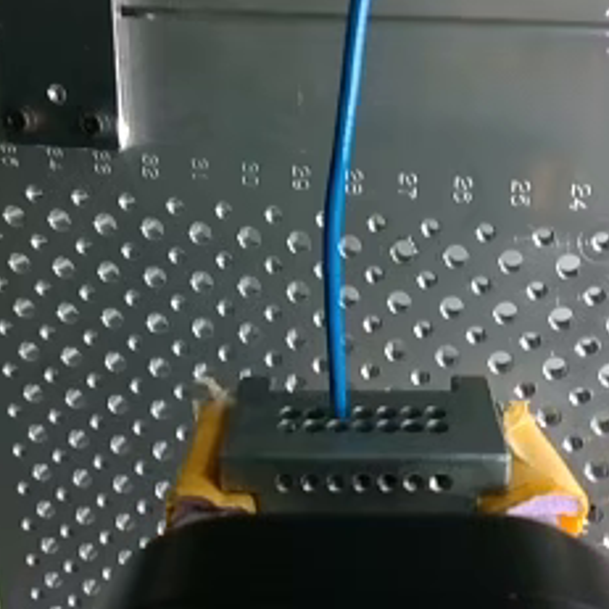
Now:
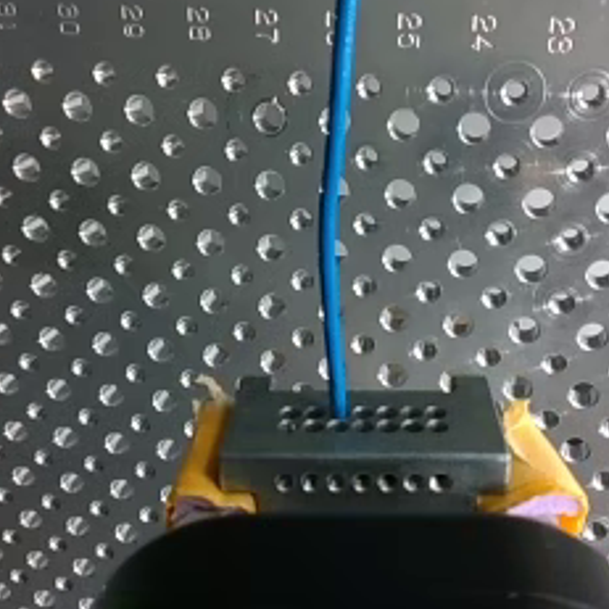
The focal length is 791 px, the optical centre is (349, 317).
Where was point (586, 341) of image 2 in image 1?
[608, 380]
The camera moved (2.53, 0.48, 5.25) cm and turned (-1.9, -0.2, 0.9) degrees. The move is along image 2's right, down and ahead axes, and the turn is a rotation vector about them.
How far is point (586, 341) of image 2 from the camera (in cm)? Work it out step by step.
In image 1: (608, 380)
Lens distortion: small
Without the rotation = (608, 380) rotated by (1.9, 0.2, -0.9) degrees = (611, 350)
Disparity in x = 611 - 586 = 25 px
Pixels from centre = 611 - 349 = 262 px
Depth = (focal length * move right - pixels from centre * move ahead) / disparity = (791 * 2.53 - 262 * 5.25) / 25 = (2001.23 - 1375.5) / 25 = 625.73 / 25 = 25.0 cm
